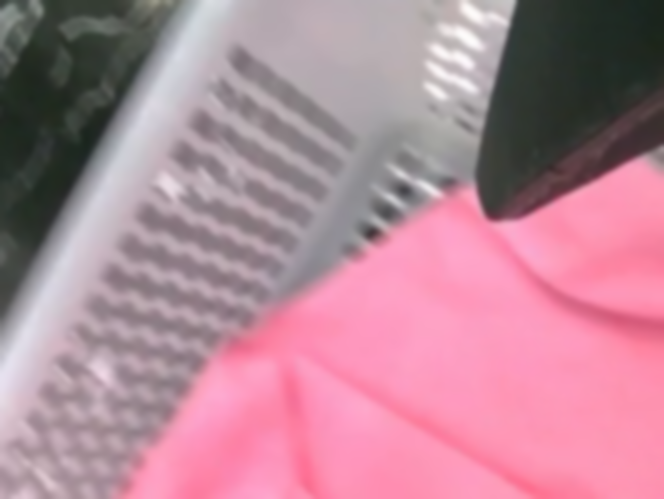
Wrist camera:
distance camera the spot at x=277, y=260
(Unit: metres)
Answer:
That's 0.315 m.
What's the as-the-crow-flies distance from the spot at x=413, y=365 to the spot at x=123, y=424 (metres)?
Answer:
It's about 0.100 m.
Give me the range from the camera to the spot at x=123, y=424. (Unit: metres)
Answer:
About 0.294 m.
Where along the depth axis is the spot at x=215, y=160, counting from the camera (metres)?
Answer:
Looks like 0.269 m.
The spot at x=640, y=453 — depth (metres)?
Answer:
Depth: 0.279 m.
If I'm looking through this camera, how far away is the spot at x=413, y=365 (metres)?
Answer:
Its depth is about 0.306 m.
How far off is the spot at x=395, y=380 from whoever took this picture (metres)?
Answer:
The depth is 0.308 m.
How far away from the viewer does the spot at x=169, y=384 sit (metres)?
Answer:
Roughly 0.302 m from the viewpoint.
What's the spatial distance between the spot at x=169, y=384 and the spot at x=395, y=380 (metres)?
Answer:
About 0.077 m, straight-line.
